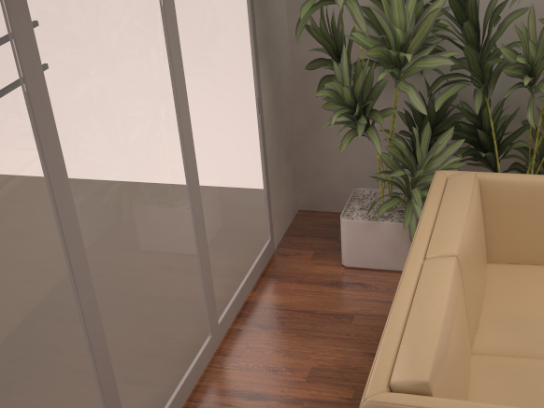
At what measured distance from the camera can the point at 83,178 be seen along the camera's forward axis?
2.81 m

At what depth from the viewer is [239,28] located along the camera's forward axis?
4.22m

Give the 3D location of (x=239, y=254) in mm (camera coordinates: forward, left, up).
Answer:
(4387, 170, -267)

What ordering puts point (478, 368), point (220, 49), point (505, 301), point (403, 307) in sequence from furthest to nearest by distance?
point (220, 49), point (505, 301), point (478, 368), point (403, 307)

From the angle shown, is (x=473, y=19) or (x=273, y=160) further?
(x=273, y=160)

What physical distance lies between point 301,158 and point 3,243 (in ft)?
10.3

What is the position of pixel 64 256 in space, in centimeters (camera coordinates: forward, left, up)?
(270, 68, -17)

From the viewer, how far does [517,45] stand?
13.6 ft

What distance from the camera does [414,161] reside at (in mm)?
4593

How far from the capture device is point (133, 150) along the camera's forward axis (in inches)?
124

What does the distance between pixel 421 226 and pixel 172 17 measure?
1.30 m

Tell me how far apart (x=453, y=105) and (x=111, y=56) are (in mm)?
2520

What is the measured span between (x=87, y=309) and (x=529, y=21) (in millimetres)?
2326

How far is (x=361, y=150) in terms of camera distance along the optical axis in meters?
5.21

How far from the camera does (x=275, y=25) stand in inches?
189

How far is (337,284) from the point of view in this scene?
462 cm

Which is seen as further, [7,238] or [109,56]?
[109,56]

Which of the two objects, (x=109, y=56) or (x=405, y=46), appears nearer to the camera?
(x=109, y=56)

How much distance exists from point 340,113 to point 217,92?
26.3 inches

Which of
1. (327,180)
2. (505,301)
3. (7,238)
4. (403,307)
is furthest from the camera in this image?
(327,180)

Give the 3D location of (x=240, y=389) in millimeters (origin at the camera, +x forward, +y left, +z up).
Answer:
(3809, 149, -870)

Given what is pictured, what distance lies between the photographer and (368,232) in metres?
4.64

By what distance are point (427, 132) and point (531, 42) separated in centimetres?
80
